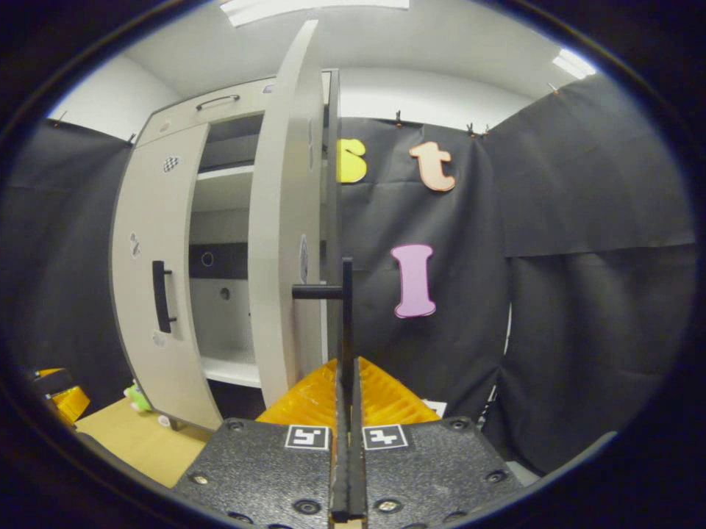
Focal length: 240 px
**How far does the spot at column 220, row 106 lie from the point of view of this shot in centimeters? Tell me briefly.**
About 35.9 centimeters.

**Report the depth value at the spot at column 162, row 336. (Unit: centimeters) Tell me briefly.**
I'd say 35.1 centimeters.

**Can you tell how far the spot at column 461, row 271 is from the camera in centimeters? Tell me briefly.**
91.3 centimeters from the camera.

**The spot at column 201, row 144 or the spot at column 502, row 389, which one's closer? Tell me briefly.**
The spot at column 201, row 144 is nearer.

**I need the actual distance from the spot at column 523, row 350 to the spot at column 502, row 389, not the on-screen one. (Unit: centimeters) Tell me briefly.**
About 28.1 centimeters, straight-line.

